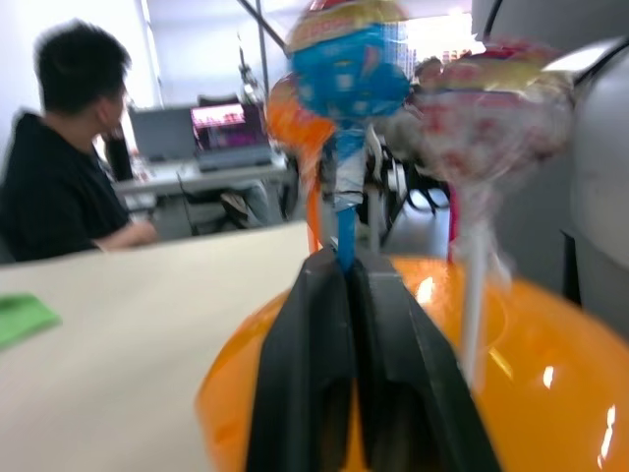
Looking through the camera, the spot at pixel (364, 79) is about 3.9 inches away.
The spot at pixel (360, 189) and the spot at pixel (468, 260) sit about 1.9 inches from each other.
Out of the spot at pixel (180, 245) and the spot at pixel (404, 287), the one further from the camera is the spot at pixel (180, 245).
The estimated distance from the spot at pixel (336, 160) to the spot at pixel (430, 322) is 2.0 inches.
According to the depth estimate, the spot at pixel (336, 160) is 4.1 inches from the camera.
